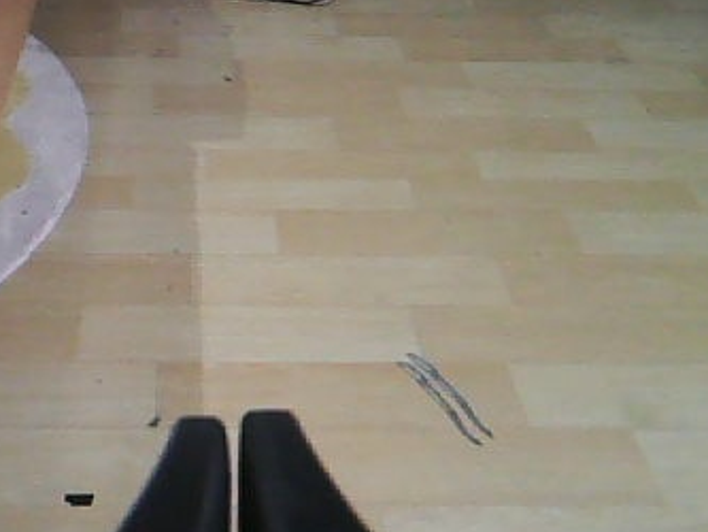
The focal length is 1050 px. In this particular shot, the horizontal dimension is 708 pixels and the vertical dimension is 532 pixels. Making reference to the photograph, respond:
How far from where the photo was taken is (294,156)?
6.362 feet

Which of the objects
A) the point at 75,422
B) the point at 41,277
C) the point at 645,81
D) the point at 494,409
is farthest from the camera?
the point at 645,81

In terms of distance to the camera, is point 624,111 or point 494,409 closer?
point 494,409

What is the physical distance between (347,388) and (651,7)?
1.612 metres

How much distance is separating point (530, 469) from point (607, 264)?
0.495 metres

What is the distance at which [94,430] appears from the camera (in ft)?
4.381

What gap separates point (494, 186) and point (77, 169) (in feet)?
2.433

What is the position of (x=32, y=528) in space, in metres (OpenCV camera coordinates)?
(-0.370, 0.305, 1.205)

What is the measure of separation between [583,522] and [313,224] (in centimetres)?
67.0

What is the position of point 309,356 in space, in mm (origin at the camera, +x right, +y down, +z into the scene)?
(-63, 128, 1505)

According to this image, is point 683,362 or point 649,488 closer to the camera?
point 649,488

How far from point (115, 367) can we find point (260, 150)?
63.7cm

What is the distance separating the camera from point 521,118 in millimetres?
2139

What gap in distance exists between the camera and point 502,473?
1.378 metres

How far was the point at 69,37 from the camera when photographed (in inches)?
88.33

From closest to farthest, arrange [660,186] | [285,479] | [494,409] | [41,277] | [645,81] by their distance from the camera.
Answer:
1. [285,479]
2. [494,409]
3. [41,277]
4. [660,186]
5. [645,81]

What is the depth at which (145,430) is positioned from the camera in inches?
53.04

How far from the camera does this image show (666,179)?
199.6 cm

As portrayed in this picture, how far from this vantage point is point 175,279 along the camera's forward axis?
1610 mm

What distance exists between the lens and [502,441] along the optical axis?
1420mm

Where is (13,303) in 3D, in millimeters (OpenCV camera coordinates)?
(-499, 56, 1515)

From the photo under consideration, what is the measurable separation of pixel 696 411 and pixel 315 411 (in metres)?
0.520

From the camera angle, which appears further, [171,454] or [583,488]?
[583,488]
